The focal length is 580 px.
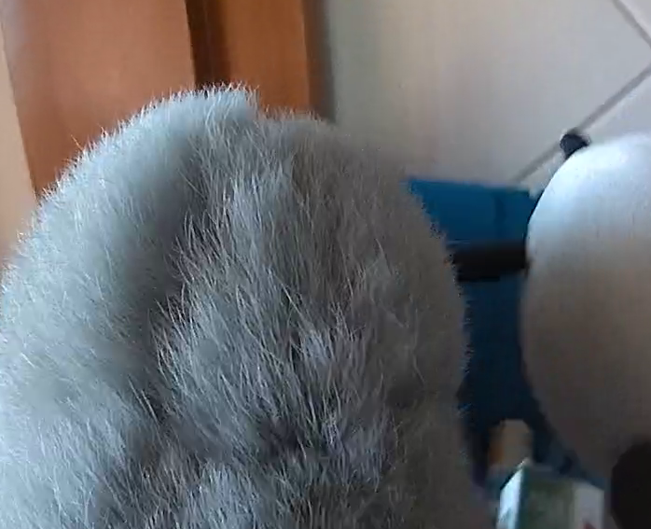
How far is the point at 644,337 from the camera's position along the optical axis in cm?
8.7

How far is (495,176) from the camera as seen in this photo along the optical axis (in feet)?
2.315

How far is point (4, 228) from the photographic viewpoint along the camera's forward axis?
3.472 feet

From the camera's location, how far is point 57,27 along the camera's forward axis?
2.066 ft

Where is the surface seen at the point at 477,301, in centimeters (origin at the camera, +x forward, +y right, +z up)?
(54.8, 14.9, -3.3)

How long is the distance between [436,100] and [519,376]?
34.4cm

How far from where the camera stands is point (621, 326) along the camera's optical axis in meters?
0.090

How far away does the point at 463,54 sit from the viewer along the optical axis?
0.658m

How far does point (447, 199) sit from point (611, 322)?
1.465ft

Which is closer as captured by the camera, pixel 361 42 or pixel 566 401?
pixel 566 401

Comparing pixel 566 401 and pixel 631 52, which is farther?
pixel 631 52

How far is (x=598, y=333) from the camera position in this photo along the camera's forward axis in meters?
0.093

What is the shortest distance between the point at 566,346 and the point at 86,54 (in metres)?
0.689

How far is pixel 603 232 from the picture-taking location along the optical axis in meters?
0.091

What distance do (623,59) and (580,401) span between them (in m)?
0.646

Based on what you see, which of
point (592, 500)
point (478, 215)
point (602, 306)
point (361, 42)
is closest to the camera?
point (602, 306)

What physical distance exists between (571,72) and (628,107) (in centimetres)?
8.1

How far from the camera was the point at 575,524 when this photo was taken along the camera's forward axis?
195mm

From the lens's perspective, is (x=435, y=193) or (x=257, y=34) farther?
(x=257, y=34)

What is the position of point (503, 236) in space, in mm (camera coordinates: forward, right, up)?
(522, 167, 29)

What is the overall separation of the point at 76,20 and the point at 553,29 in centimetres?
56.9

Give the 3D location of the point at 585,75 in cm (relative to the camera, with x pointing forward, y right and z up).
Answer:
(61.7, 31.7, 23.3)

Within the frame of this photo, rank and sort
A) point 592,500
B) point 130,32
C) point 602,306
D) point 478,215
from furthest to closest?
point 130,32 → point 478,215 → point 592,500 → point 602,306
